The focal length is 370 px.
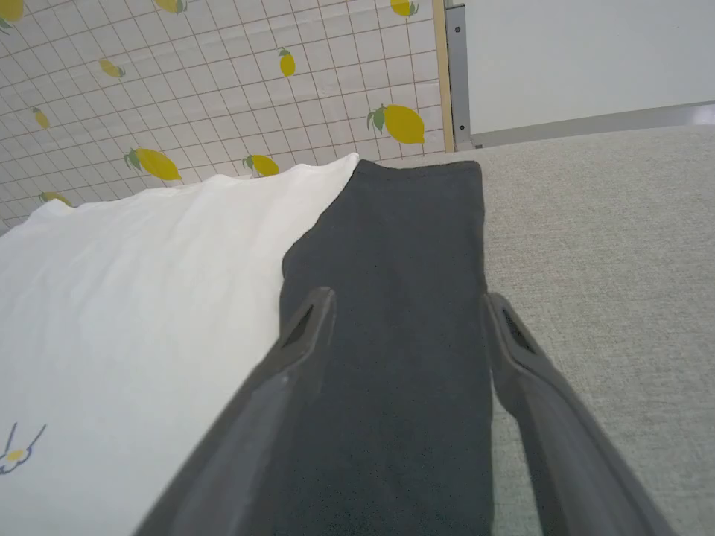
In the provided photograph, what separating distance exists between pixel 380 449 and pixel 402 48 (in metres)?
0.736

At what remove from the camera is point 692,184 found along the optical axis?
8.17 inches

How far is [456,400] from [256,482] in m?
0.095

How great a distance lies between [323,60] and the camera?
2.352 ft

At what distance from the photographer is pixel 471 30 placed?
0.795 meters

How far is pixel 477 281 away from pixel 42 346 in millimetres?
250

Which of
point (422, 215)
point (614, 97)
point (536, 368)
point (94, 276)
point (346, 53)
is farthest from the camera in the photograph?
point (614, 97)

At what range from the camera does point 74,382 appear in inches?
7.73

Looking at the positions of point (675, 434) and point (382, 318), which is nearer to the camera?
point (675, 434)

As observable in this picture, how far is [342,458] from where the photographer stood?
12.9 cm

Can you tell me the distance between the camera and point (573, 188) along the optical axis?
231 mm

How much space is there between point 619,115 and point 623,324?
3.306ft

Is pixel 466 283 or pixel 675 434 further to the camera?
pixel 466 283

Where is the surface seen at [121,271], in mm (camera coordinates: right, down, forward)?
(-164, 2, 270)

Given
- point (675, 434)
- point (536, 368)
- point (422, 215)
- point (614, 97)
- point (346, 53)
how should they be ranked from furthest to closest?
1. point (614, 97)
2. point (346, 53)
3. point (422, 215)
4. point (675, 434)
5. point (536, 368)

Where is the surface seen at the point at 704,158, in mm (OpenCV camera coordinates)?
(242, -77, 229)

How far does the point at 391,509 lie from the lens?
114 mm

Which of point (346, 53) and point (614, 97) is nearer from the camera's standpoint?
point (346, 53)

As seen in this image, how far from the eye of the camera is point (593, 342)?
0.144 metres

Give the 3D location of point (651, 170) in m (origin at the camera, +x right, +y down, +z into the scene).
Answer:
(0.200, -0.066, 0.229)

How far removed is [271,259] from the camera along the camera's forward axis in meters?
0.238

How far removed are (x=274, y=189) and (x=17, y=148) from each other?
100.3 centimetres

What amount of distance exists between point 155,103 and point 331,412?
89.9 centimetres
